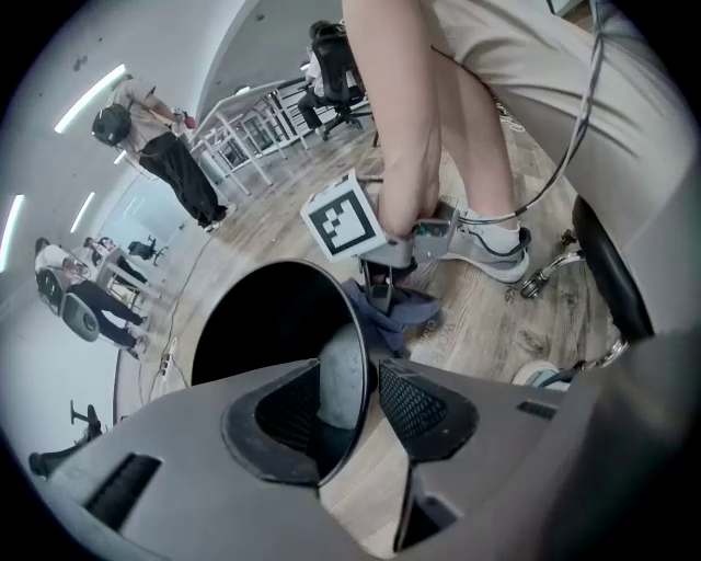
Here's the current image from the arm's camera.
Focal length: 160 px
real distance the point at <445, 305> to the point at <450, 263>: 0.109 metres
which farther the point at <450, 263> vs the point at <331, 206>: the point at <450, 263>
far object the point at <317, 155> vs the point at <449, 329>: the point at <317, 155>
